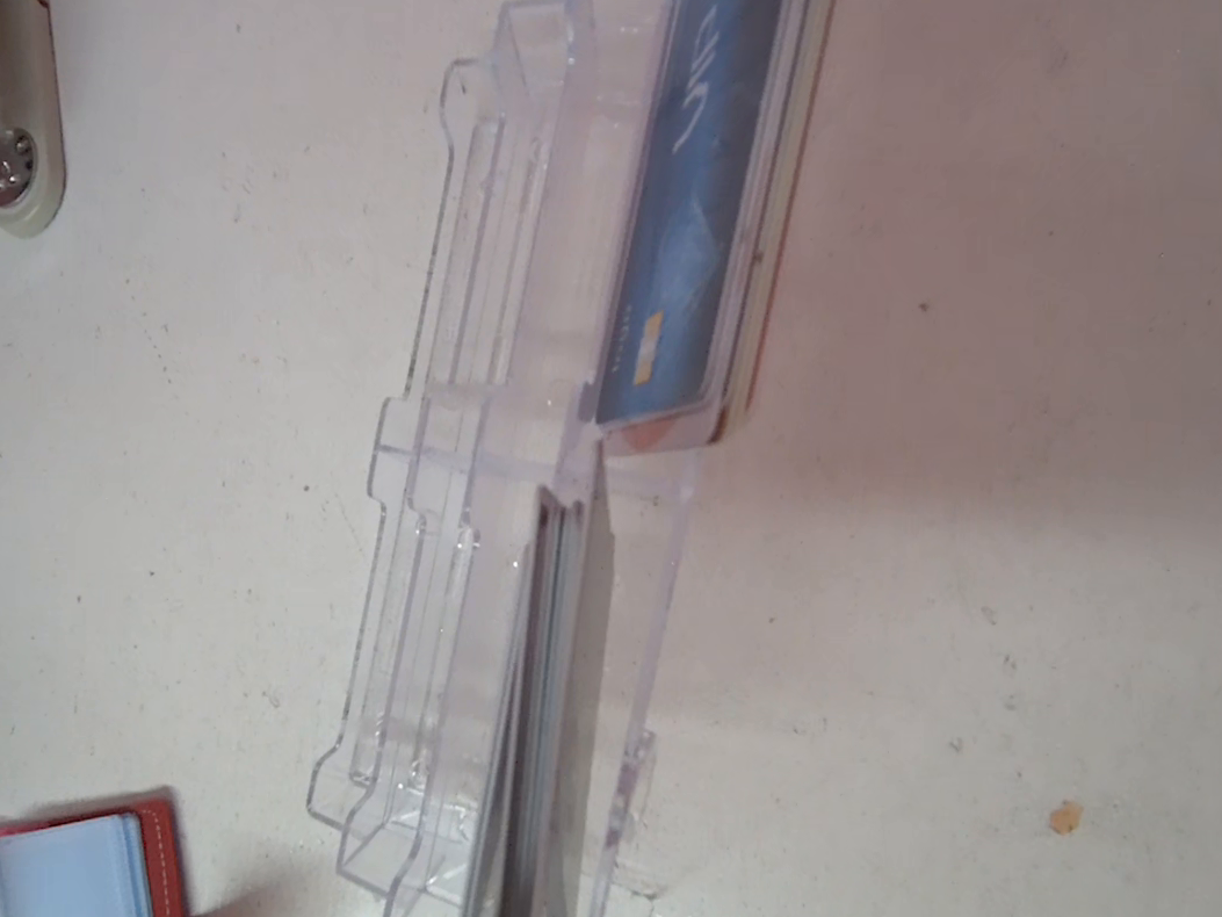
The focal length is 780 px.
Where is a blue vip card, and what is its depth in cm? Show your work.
Location: (655, 374)
Opposite edges: (649, 133), (751, 153)
Size in the image = √((751 − 649)² + (153 − 133)²) = 104 px
Real size ≈ 3.1 cm
Distance = focal length × real size ÷ size in the image = 780 × 3.1 ÷ 104 = 23.2 cm
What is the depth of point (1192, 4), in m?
0.181
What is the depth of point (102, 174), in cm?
29.9
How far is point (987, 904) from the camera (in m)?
0.190
